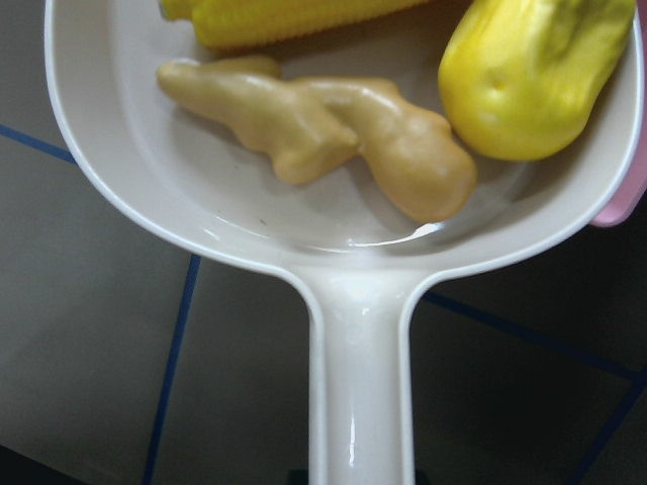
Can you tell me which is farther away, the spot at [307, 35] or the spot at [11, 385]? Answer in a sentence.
I think the spot at [11, 385].

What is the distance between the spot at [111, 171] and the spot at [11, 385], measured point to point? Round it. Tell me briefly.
Approximately 51 cm.

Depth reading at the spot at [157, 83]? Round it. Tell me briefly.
Somewhere near 19 cm.

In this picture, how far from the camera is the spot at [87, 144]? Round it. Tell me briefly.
About 16 cm from the camera.

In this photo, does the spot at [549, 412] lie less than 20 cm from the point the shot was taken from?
No.

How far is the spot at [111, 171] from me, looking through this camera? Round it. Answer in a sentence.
Its depth is about 16 cm.

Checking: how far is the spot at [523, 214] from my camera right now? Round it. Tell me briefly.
Somewhere near 18 cm.

